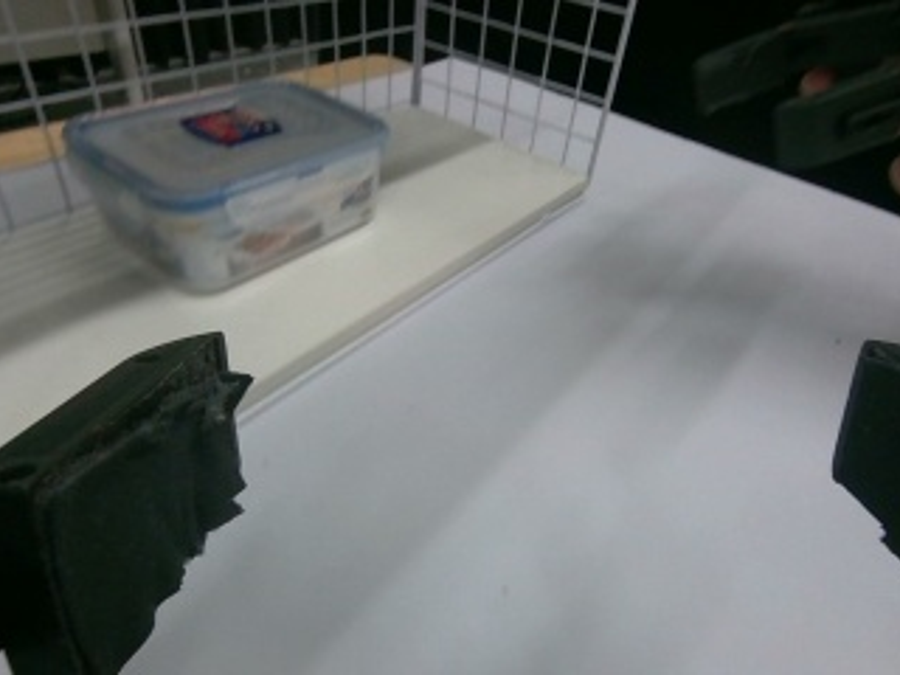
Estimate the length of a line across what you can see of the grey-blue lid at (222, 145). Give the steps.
True size ≈ 12.5 cm
Edges: (102, 169), (373, 116)
Apparent size = sqrt((373 - 102)^2 + (169 - 116)^2) = 276 px
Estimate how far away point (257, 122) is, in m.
0.282
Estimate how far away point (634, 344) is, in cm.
30.2
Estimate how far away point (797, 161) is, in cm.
21.7
